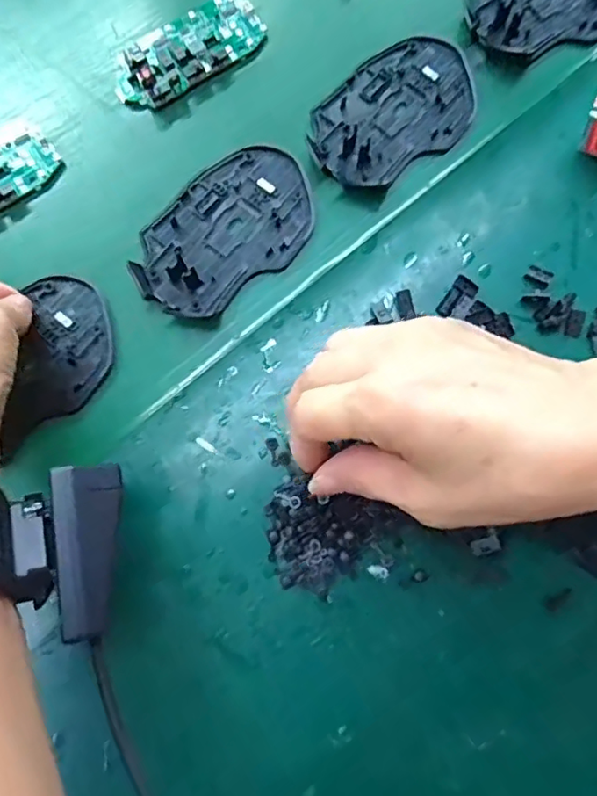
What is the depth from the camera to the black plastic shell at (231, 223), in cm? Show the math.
Opposite edges: (140, 292), (305, 177)
Real size across the line of sight ≈ 11.3 cm
Size in the image = √((305 − 140)² + (292 − 177)²) = 201 px
Focal length ≈ 560 px
Depth = focal length × real size / size in the image = 560 × 11.3 / 201 = 31.5 cm
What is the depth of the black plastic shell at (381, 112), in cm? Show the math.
Opposite edges: (315, 159), (469, 66)
Real size across the line of sight ≈ 10.8 cm
Size in the image = √((469 − 315)² + (159 − 66)²) = 180 px
Depth = focal length × real size / size in the image = 560 × 10.8 / 180 = 33.6 cm
